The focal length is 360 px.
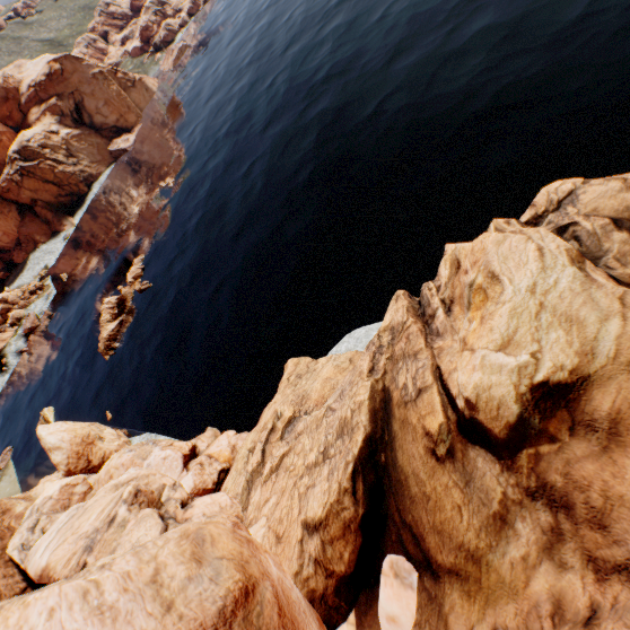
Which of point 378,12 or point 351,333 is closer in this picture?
point 351,333

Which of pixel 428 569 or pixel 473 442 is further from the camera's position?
pixel 428 569

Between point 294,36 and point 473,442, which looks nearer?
point 473,442

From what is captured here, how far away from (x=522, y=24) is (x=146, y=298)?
54.4m

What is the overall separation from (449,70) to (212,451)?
4406 cm

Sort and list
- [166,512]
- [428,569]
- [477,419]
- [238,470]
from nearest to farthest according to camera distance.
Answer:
[477,419], [428,569], [166,512], [238,470]

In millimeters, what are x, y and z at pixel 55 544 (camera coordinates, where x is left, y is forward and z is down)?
(12421, 17599, 11023)

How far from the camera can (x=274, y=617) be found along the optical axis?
487 centimetres

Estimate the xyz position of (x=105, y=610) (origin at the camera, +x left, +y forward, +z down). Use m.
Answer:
(2.28, 3.99, 3.22)

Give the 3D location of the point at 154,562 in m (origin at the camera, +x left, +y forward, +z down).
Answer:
(2.01, 4.56, 3.10)

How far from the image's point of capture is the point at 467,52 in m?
37.2

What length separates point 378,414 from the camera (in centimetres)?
1298

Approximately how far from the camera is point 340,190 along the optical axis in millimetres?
39041

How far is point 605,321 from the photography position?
7926mm

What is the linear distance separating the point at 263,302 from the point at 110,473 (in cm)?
1988

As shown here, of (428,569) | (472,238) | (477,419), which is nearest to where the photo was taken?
(477,419)

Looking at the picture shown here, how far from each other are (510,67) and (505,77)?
1.24m

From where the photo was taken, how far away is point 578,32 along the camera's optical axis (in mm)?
30552

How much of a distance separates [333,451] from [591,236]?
1104 cm

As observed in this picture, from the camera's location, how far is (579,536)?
7229mm

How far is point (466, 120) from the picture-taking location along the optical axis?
3328 centimetres

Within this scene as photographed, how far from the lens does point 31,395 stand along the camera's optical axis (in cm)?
5993

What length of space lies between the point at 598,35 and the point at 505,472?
127ft
